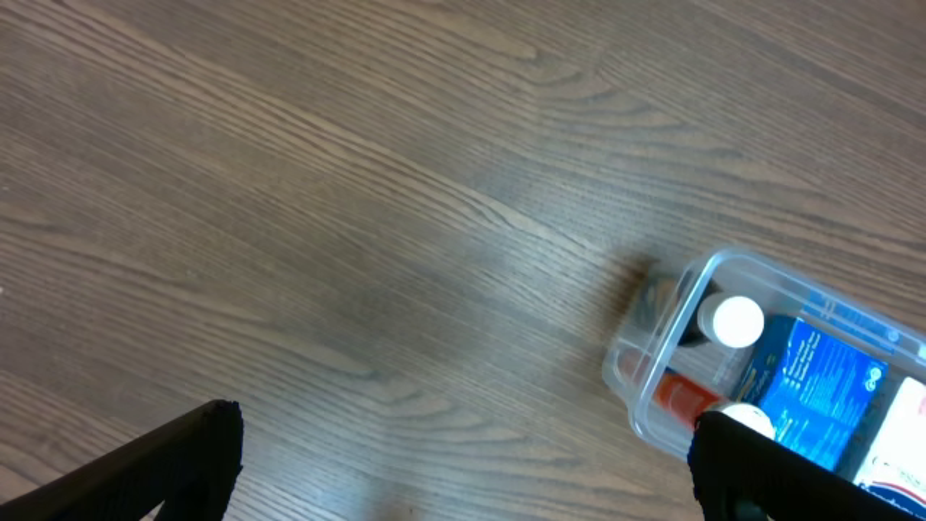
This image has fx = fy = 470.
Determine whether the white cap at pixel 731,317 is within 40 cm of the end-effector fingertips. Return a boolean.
True
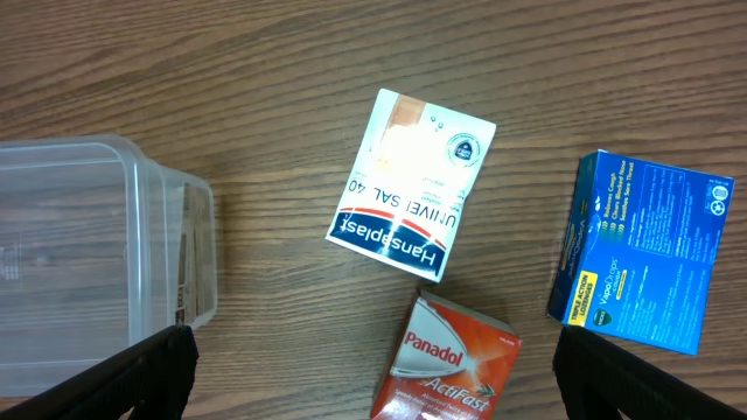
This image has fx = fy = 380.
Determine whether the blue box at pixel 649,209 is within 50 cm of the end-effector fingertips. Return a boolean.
True
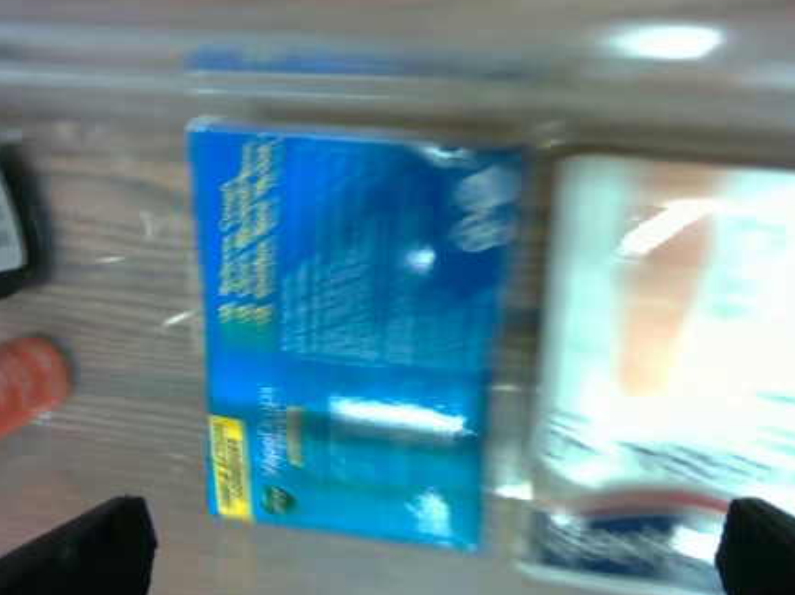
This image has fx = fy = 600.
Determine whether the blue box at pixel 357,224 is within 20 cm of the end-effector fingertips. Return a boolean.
True
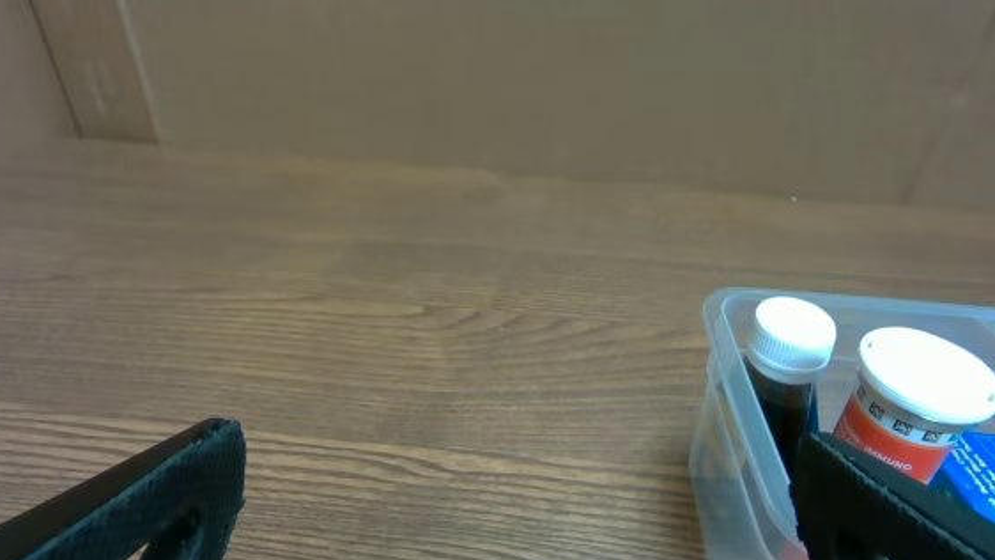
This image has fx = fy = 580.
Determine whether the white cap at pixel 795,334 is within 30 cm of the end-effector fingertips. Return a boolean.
True
